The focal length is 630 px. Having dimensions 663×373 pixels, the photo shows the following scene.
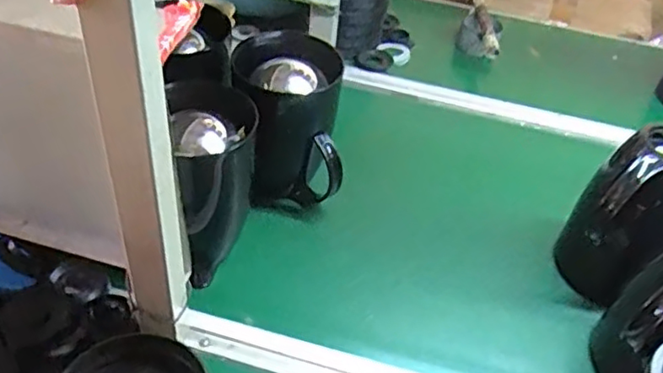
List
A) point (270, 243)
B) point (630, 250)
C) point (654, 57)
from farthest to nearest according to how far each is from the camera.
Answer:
point (654, 57)
point (270, 243)
point (630, 250)

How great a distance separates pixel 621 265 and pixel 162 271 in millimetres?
497

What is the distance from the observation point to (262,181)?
31.09 inches

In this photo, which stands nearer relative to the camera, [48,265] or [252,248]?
[48,265]

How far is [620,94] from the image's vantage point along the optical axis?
1248 mm

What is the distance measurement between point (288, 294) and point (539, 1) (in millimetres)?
1268

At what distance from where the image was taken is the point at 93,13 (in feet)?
1.30

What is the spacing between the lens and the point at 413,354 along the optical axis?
0.68 metres

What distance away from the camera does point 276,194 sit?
32.19 inches

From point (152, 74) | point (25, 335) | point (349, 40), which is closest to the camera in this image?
point (152, 74)

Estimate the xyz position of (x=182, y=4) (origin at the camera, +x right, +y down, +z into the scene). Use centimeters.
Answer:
(-11.2, -13.7, 47.1)

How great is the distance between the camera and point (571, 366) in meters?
0.67

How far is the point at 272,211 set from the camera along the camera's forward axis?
0.79 m

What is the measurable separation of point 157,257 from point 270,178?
0.26 metres

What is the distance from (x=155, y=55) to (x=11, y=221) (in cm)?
32.5

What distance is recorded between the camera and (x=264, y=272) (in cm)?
74.1

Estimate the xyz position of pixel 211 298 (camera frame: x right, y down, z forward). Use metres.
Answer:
(-0.134, 0.125, 0.699)

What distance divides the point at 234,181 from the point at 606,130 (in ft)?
2.19

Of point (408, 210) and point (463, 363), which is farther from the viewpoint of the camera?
point (408, 210)

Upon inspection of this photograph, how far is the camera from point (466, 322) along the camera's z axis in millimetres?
703

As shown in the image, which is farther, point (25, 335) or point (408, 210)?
point (408, 210)

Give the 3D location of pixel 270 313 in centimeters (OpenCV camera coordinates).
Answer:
(-6.9, 14.3, 70.6)

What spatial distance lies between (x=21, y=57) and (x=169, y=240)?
7.55 inches
